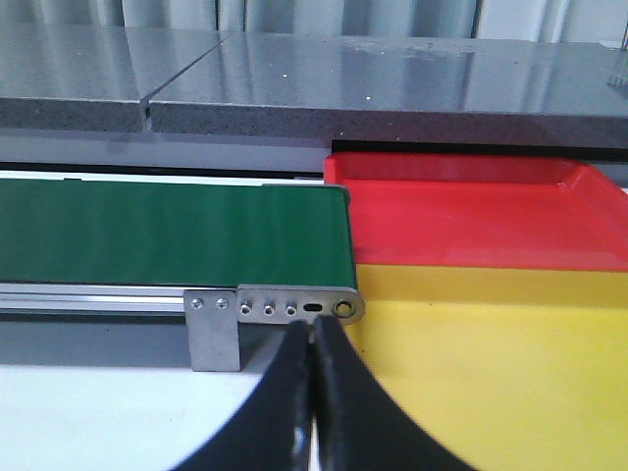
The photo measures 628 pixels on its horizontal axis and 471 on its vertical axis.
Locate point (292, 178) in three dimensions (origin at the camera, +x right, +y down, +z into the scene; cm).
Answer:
(-2.4, -6.0, 62.6)

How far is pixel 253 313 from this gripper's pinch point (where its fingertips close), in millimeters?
194

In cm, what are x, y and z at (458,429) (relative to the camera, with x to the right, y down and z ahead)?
(8.9, 12.4, 29.5)

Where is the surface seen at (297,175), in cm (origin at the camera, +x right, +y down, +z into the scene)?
(-1.7, -6.3, 62.5)

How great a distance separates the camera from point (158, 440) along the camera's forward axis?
0.287m

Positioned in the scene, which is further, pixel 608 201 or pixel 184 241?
pixel 608 201

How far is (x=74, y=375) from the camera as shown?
12.96 inches

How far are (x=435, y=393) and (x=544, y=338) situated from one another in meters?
0.108

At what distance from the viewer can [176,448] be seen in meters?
0.283

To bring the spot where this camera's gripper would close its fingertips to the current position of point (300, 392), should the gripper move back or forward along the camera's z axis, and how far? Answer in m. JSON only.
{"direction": "back", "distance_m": 0.035}

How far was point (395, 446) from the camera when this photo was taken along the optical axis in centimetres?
6.5

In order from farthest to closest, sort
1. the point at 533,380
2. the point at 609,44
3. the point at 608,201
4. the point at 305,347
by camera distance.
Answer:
the point at 609,44 > the point at 608,201 > the point at 533,380 > the point at 305,347

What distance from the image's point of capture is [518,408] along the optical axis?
12.16 inches

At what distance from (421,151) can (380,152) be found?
5.2cm

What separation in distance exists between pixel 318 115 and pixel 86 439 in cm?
40.3

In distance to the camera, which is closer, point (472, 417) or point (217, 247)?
point (472, 417)

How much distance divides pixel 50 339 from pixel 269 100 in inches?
13.96

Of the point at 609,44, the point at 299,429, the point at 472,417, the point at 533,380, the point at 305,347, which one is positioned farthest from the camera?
the point at 609,44

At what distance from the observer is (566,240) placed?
0.495m

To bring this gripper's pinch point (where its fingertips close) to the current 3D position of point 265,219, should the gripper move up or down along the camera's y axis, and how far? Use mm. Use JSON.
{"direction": "up", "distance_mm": 36}

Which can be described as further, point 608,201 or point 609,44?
point 609,44

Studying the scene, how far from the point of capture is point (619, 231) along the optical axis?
497mm

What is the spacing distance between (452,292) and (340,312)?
133mm

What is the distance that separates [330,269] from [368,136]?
294 millimetres

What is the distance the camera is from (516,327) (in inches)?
14.75

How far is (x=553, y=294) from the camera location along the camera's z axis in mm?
394

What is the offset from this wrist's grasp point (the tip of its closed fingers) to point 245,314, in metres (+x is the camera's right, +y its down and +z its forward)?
(-0.044, 0.025, 0.187)
